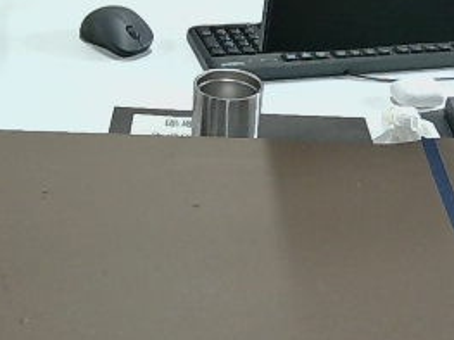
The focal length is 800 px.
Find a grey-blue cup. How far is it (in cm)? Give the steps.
Location: (227, 95)
Edge pixels: (194, 101), (260, 105)
Size in pixels = √((260 - 194)² + (105 - 101)²) = 66 px
True size ≈ 5.2 cm
Distance = focal length · true size / size in pixels = 800 · 5.2 / 66 = 63.0 cm
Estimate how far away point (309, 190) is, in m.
0.56
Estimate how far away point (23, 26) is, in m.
1.02
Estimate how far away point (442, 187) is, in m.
0.57
